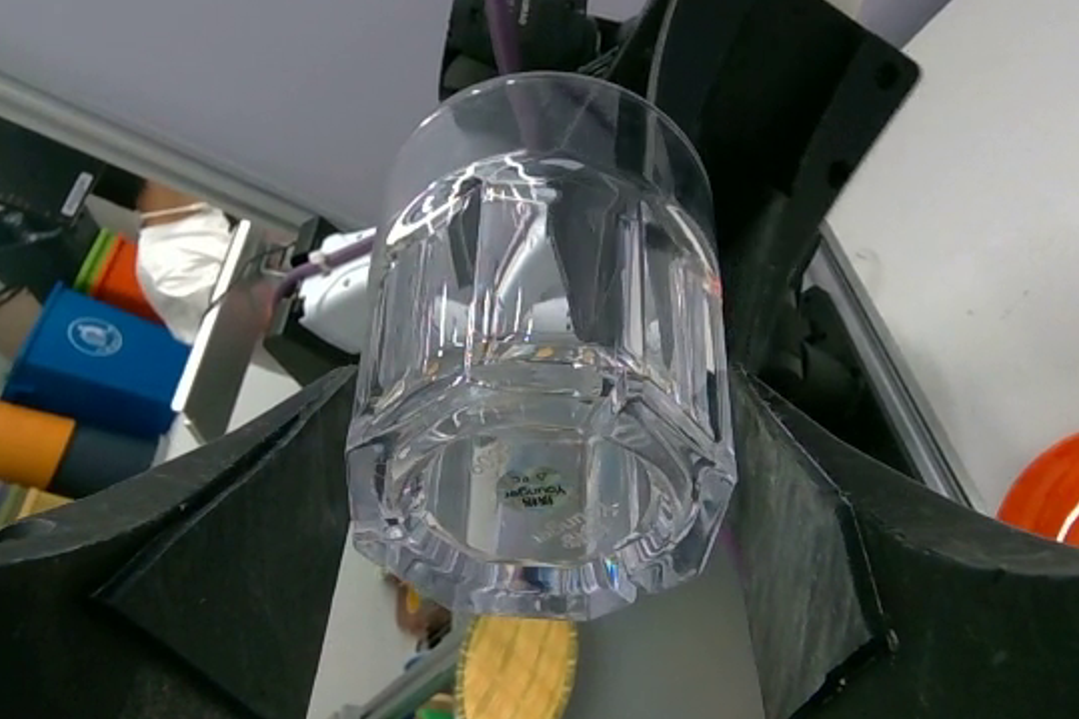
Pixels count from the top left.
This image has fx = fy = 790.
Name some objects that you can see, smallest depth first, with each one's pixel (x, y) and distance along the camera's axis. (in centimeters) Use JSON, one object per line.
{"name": "blue box", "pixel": [89, 361], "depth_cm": 249.2}
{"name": "green object", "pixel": [101, 247], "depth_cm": 271.1}

